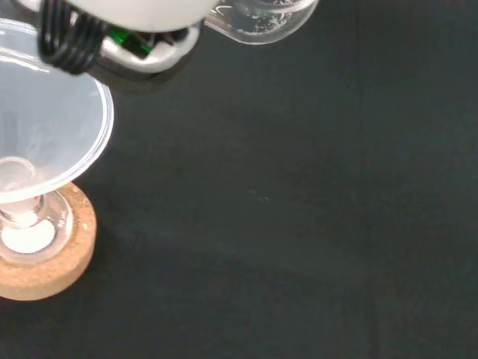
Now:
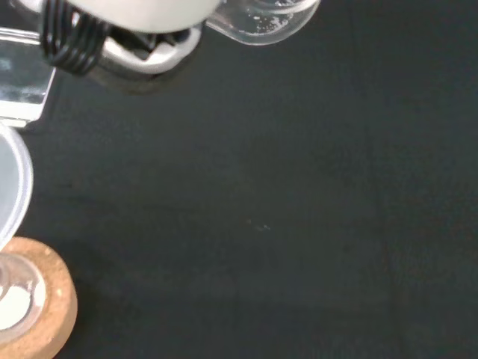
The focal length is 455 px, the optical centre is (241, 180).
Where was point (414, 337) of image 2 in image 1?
[384, 309]
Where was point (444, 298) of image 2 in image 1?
[412, 279]
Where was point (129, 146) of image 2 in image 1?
[149, 108]
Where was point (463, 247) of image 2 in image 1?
[433, 239]
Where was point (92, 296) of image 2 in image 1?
[108, 236]
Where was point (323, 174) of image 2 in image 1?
[321, 160]
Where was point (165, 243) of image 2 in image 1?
[176, 199]
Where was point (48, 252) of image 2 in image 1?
[75, 190]
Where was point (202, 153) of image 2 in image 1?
[215, 124]
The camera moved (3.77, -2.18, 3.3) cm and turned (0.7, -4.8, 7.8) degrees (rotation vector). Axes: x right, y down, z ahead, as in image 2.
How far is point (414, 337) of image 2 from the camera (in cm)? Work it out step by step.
Same point in image 1: (384, 309)
Lens distortion: small
Corrected for the turn = (384, 309) rotated by (-0.7, 4.8, -7.8) degrees = (445, 295)
Parallax in y = 295 - 337 = -42 px
Pixels from centre = 295 - 180 = 115 px
Depth = (focal length * move down - pixels from centre * move ahead) / parallax = (455 * (-2.18) - 115 * 3.3) / (-42) = (-991.9 - 379.5) / (-42) = -1371.4 / (-42) = 32.7 cm
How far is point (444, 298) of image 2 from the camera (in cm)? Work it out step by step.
Same point in image 1: (412, 279)
Lens distortion: small
Corrected for the turn = (412, 279) rotated by (-0.7, 4.8, -7.8) degrees = (470, 261)
Parallax in y = 261 - 298 = -37 px
Pixels from centre = 261 - 180 = 81 px
Depth = (focal length * move down - pixels from centre * move ahead) / parallax = (455 * (-2.18) - 81 * 3.3) / (-37) = (-991.9 - 267.3) / (-37) = -1259.2 / (-37) = 34.0 cm
